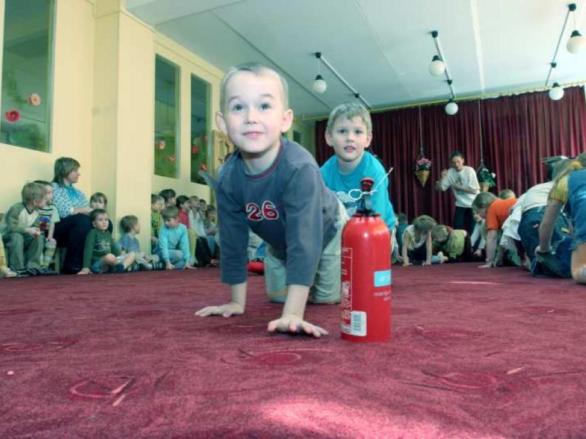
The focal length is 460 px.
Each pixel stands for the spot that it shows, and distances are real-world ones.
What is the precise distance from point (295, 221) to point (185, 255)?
3829mm

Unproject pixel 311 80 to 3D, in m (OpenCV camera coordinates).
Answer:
(0.28, -2.14, 7.08)

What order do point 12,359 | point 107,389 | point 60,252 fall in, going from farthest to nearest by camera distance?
point 60,252 → point 12,359 → point 107,389

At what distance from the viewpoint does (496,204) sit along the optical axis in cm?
432

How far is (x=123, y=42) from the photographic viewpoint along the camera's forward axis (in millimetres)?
4704

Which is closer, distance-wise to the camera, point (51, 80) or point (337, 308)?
point (337, 308)

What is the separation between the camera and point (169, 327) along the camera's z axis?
3.77ft

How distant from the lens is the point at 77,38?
4627 mm

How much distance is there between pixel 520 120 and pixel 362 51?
141 inches

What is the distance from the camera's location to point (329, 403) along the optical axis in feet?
1.95

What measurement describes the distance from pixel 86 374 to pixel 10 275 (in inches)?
125

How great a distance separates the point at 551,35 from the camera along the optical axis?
566 centimetres

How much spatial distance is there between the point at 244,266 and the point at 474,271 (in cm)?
278

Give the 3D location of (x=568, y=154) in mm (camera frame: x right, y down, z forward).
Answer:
(4552, -1083, 7740)

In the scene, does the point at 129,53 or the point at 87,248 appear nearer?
the point at 87,248

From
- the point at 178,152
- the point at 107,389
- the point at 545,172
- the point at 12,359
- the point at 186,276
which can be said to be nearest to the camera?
the point at 107,389

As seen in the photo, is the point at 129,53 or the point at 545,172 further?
the point at 545,172

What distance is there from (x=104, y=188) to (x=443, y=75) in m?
5.16

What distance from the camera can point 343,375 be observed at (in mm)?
724

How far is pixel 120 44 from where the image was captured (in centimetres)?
467

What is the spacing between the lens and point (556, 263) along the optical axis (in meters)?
2.70

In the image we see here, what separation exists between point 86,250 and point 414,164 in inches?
249

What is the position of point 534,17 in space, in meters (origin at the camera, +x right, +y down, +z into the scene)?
(2.68, -2.26, 5.20)
